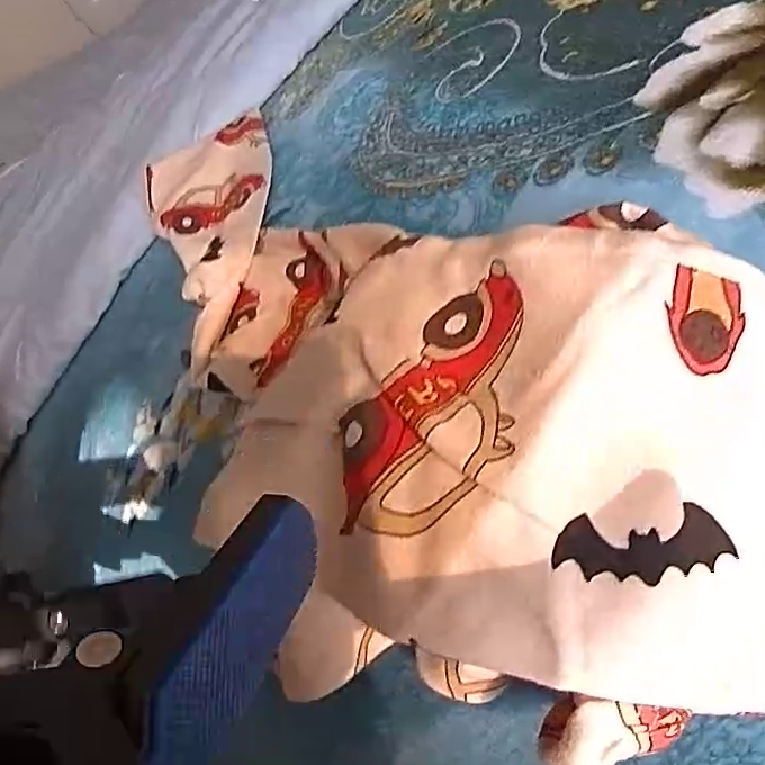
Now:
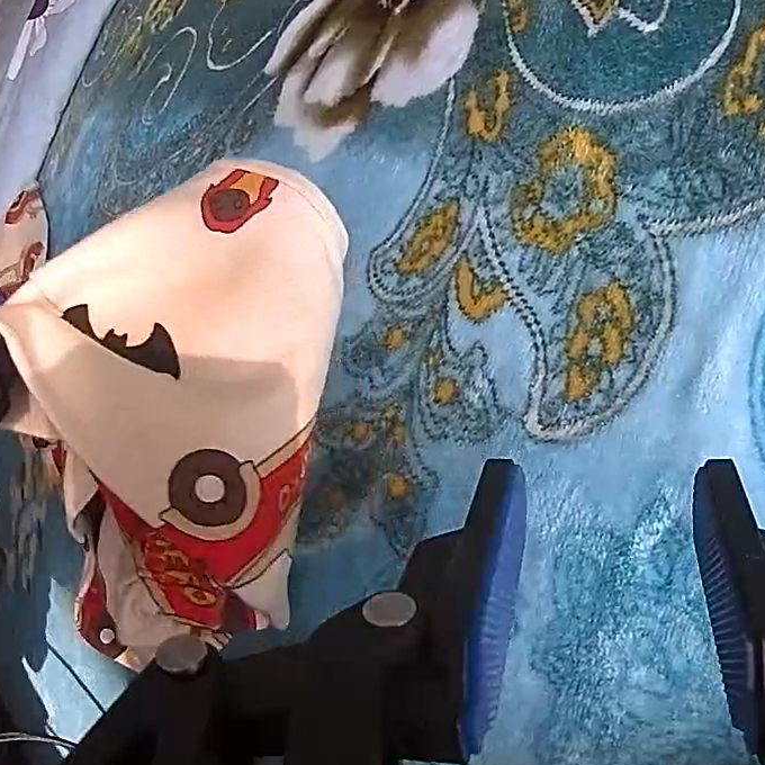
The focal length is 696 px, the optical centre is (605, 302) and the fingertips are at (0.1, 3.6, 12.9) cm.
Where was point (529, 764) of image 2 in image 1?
out of view
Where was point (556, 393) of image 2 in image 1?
out of view
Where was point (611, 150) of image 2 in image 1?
out of view
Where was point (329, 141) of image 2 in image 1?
[735, 202]
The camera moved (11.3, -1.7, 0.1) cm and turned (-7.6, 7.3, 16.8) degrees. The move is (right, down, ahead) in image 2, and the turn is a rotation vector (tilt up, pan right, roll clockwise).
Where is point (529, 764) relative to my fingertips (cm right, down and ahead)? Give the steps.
In image 1: out of view, so can't triangulate
Depth by eye: about 16.2 cm
Right of the camera: about -2.1 cm
Down from the camera: about 12.9 cm
Offset = (right, down, depth) - fingertips = (-2.1, 12.9, 16.2) - (0.1, 3.6, 12.9) = (-2.2, 9.3, 3.3) cm
Would closing now pinch that exact spot? no
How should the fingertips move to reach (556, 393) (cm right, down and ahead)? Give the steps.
In image 1: out of view, so can't triangulate
Depth by eye: about 19.1 cm
Right of the camera = (x - centre x) * depth / focal length = (556 - 605) * 19.1 / 696 = -1.3 cm
Down from the camera = (y - centre y) * depth / focal length = (393 - 302) * 19.1 / 696 = 2.5 cm
Offset = (right, down, depth) - fingertips = (-1.3, 2.5, 19.1) - (0.1, 3.6, 12.9) = (-1.4, -1.1, 6.2) cm
Would closing now pinch that exact spot? no
